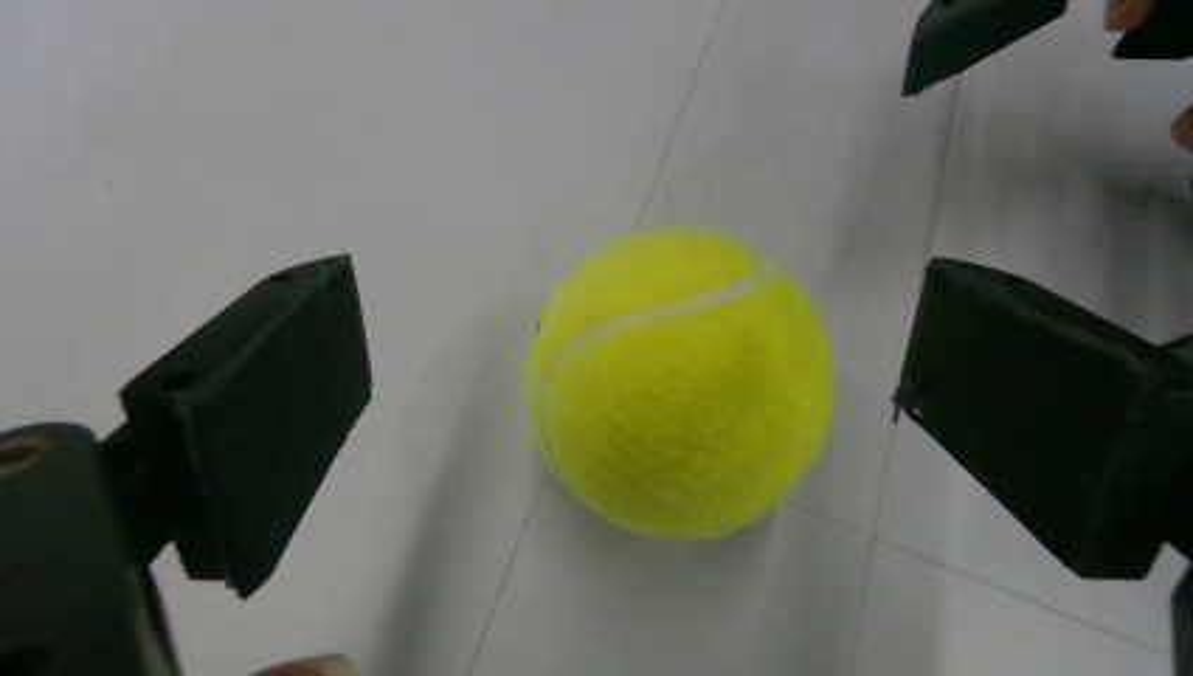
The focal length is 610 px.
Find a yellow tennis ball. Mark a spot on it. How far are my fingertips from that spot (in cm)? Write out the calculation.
Where the fingertips would meet: at (623, 311), depth: about 10.8 cm
Yellow tennis ball: at (679, 381), depth: about 10.6 cm
Ahead = object depth - fingertip depth = 10.6 - 10.8 = -0.2 cm
Right of the fingertips: about 1.0 cm
Down from the fingertips: about 1.2 cm
Total distance = sqrt(ahead^2 + right^2 + down^2) = sqrt((-0.2)^2 + 1.0^2 + 1.2^2) = 1.6 cm
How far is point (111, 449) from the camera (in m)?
0.062
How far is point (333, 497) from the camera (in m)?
0.147
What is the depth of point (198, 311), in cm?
15.5
